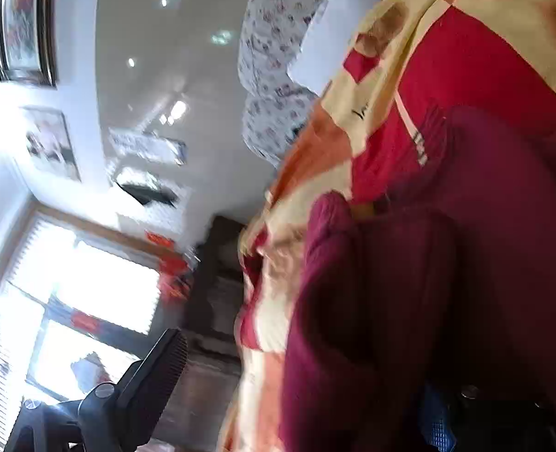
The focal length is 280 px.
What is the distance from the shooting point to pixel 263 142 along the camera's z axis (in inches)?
39.10

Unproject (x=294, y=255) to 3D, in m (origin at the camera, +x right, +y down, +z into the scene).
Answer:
(0.024, 0.042, 0.403)

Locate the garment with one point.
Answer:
(453,305)

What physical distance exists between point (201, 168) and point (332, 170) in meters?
1.396

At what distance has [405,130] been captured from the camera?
248 millimetres

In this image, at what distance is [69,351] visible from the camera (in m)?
1.906

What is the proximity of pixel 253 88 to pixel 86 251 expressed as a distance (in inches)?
98.95

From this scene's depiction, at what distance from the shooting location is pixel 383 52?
0.283m

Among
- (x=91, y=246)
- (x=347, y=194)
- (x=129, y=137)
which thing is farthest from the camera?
(x=91, y=246)

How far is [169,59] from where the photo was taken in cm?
108.1

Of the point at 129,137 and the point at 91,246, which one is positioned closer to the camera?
the point at 129,137

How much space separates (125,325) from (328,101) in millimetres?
2588

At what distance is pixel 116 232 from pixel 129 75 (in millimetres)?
1835

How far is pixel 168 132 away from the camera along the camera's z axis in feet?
4.807

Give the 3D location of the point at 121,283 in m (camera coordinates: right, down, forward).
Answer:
(-1.528, 0.528, 2.410)

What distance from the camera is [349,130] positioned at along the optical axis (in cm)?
39.6

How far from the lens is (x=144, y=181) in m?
1.857

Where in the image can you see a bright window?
(75, 305)
